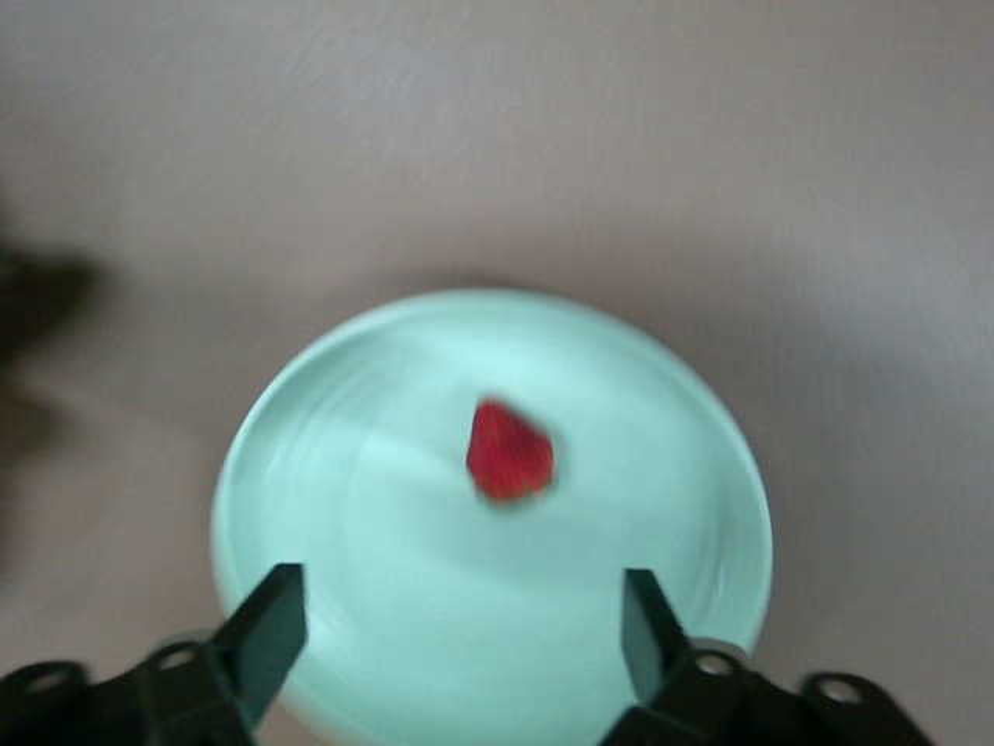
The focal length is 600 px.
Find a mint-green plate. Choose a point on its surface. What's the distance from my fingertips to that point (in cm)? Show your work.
Where the fingertips would meet: at (464, 607), depth ≈ 16.4 cm
Mint-green plate: at (463, 617), depth ≈ 25.0 cm
Ahead = object depth - fingertip depth = 25.0 - 16.4 = 8.6 cm
Right of the fingertips ≈ -0.6 cm
Down from the fingertips ≈ 3.7 cm
Total distance = √(ahead² + right² + down²) = √(8.6² + (-0.6)² + 3.7²) = 9.4 cm
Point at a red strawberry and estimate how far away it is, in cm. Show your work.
Position in the image: (508, 459)
Edge pixels: (503, 501), (518, 413)
Span in pixels = √((518 - 503)² + (501 - 413)²) = 89 px
Physical span ≈ 3.2 cm
Distance from the camera = focal length · physical span / span in pixels = 600 · 3.2 / 89 = 21.6 cm
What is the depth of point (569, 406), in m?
0.220
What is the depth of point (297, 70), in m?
0.198
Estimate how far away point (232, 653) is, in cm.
11.5
